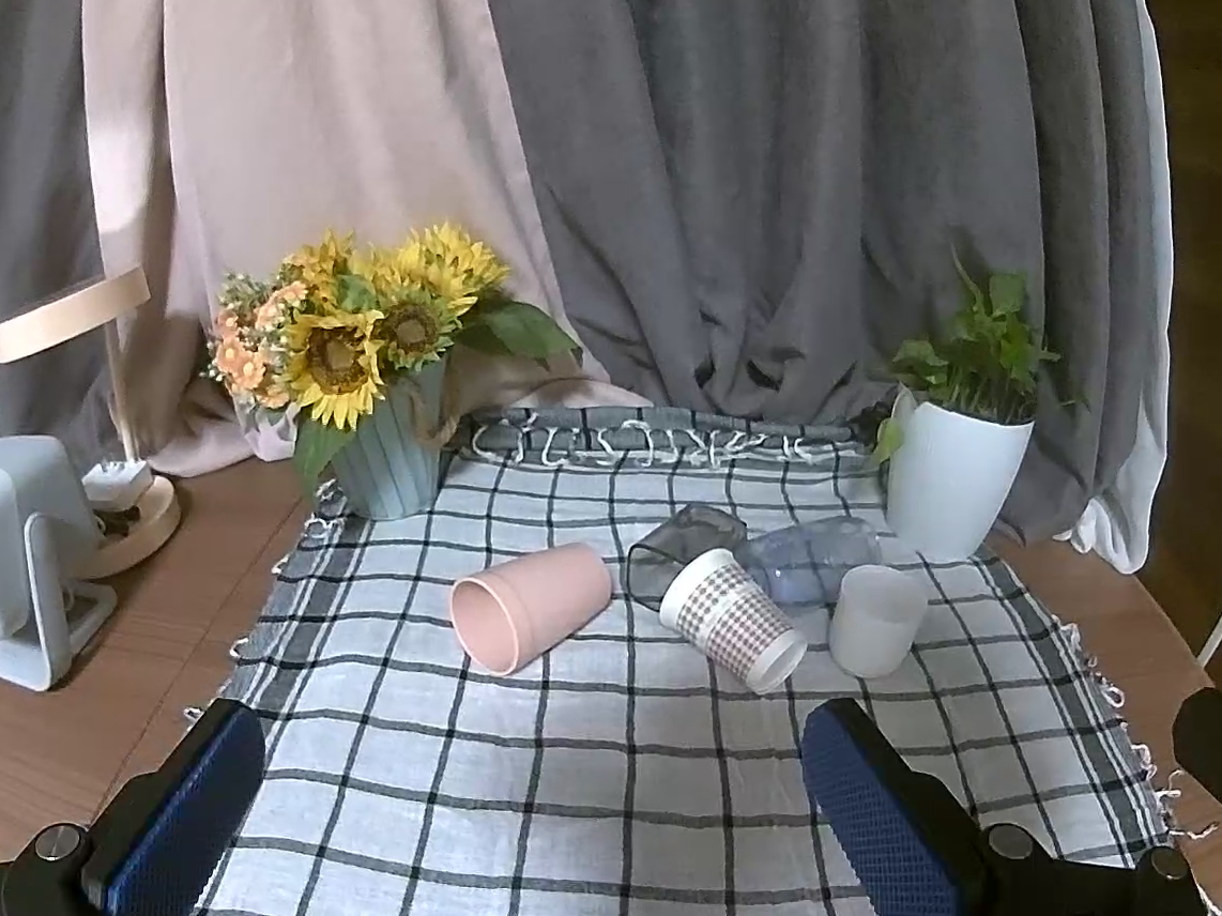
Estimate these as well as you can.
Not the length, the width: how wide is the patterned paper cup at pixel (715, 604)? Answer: 5.9 centimetres.
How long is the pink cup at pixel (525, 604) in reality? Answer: 11.9 centimetres.
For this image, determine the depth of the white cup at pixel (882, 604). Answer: 41.1 centimetres.
